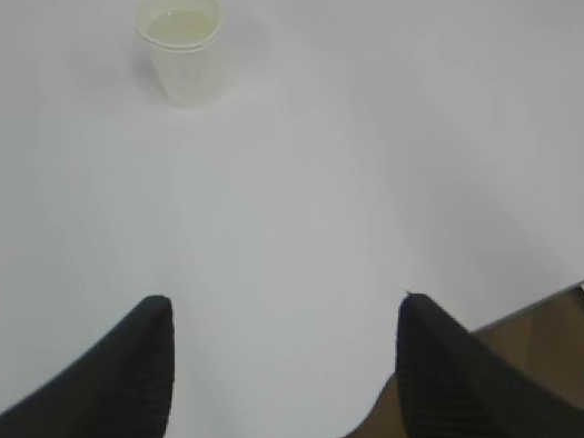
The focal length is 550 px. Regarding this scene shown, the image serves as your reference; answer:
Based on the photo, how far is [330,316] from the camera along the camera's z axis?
0.403 meters

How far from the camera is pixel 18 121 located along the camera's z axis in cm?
48.4

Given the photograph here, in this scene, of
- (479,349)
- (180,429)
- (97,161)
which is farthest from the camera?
(97,161)

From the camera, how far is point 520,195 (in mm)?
456

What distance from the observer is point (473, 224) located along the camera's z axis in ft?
1.451

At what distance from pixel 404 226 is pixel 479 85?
0.173m

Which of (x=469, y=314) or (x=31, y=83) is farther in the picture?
(x=31, y=83)

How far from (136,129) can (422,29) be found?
0.979ft

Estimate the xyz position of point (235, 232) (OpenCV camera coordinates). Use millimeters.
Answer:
(-45, 11, 434)

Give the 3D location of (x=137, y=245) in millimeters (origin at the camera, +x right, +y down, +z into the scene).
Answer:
(-121, 20, 427)

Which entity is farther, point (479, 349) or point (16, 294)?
point (16, 294)

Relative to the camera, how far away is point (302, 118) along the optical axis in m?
0.491

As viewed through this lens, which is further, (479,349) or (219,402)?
(219,402)

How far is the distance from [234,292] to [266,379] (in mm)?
67

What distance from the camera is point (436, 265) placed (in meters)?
0.425

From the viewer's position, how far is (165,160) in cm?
46.7

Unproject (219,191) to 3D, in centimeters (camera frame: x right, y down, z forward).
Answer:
(-6.0, -2.3, 45.3)

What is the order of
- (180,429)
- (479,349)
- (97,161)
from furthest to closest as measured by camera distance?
(97,161), (180,429), (479,349)

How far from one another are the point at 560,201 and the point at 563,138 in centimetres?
6.7

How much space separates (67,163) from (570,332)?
1090 mm

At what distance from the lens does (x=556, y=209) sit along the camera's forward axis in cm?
45.1

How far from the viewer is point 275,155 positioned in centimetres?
47.1

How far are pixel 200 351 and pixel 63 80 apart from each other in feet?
0.972
